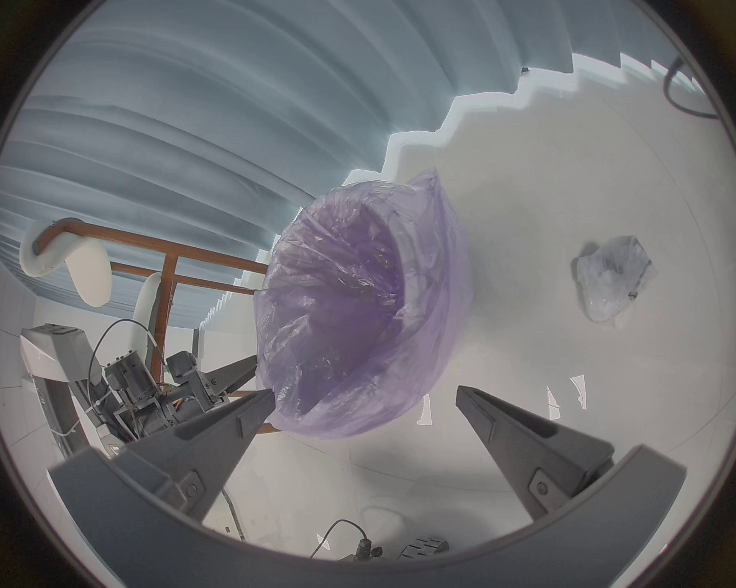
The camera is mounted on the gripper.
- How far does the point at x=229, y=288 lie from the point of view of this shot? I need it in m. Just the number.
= 0.697
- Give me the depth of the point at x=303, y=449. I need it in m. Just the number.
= 0.502
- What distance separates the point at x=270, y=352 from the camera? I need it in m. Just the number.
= 0.209
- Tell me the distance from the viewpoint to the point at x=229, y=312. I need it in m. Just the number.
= 1.215
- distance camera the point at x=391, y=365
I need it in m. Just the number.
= 0.111
